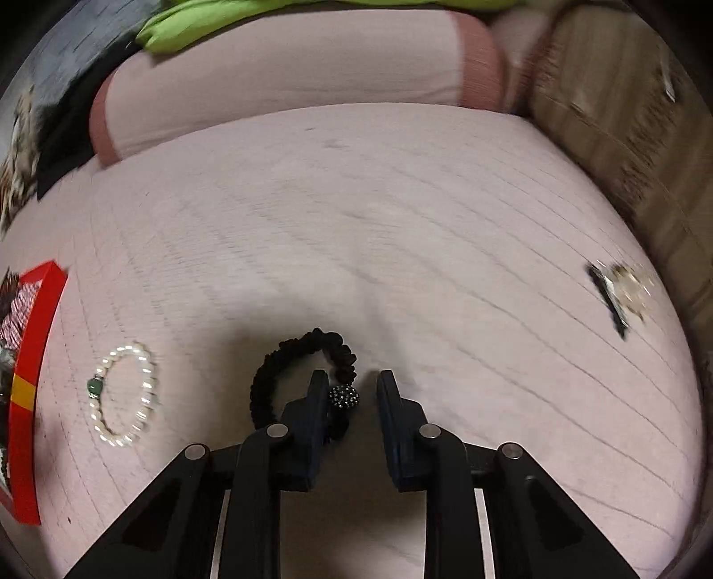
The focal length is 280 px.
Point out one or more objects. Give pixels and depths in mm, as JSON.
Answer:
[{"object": "black scrunchie", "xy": [300, 372], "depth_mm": 132}]

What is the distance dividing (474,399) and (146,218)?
30.0 cm

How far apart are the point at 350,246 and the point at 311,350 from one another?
0.071 m

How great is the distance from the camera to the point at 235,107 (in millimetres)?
309

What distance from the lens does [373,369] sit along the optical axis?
0.130 metres

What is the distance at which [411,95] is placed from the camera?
321 mm

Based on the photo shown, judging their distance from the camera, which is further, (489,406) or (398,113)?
(398,113)

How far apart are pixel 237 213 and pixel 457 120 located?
1.015ft

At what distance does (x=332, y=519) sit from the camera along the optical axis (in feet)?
0.311

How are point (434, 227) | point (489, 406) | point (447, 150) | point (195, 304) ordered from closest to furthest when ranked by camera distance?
point (489, 406) < point (195, 304) < point (434, 227) < point (447, 150)

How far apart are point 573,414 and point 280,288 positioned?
0.614ft

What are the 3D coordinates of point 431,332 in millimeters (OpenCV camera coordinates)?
(41, 13, 138)

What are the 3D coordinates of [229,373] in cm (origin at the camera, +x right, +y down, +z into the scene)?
(-6.5, 3.5, 13.2)

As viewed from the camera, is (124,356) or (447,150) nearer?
(124,356)

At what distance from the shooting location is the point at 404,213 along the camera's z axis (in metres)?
0.182

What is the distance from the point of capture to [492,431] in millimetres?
110

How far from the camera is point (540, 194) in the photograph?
202mm

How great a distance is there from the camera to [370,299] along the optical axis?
0.490ft
